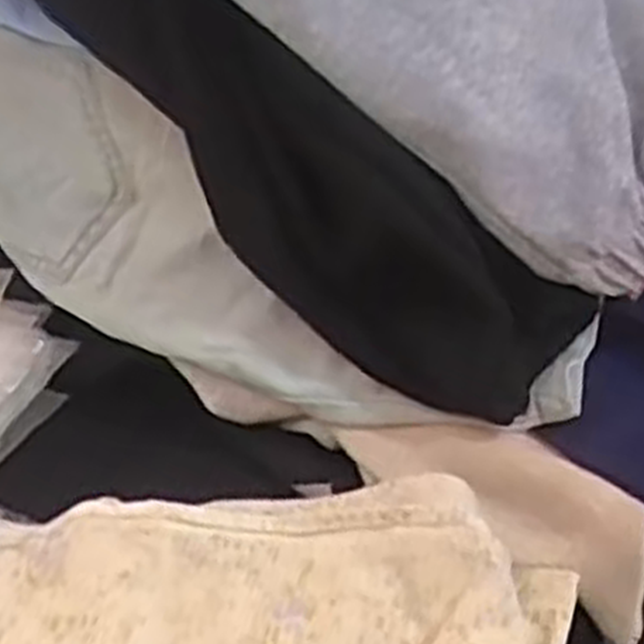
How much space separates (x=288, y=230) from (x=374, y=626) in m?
0.192

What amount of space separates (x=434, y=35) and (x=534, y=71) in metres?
0.048

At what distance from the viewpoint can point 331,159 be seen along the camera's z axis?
48.0cm

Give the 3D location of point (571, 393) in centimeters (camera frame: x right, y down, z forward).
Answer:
(11.6, 3.3, 49.7)

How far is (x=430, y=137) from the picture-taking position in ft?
1.533

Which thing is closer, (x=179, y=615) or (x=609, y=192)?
(x=179, y=615)

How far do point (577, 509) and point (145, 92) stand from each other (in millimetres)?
287

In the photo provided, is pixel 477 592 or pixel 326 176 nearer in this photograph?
pixel 477 592

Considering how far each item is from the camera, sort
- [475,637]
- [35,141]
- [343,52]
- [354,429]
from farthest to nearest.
[35,141] → [354,429] → [343,52] → [475,637]

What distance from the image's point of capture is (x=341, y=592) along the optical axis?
39.2cm

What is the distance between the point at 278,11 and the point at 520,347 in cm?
18.3

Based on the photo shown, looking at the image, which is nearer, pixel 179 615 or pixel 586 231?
pixel 179 615

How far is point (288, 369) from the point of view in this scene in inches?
20.52

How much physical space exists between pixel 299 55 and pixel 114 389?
21.5 centimetres

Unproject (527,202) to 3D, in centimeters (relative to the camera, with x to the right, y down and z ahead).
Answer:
(9.2, -5.3, 47.3)

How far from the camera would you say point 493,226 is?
476 mm

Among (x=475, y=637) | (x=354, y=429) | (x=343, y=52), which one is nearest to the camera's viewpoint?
(x=475, y=637)

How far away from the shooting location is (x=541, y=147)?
0.470 m

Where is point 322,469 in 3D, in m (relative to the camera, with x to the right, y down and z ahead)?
(0.000, 0.071, 0.519)

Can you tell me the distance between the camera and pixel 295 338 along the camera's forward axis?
0.520 metres

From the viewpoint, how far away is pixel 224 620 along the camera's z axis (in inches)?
15.10

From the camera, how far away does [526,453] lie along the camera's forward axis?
1.587ft

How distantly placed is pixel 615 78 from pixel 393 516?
0.223m
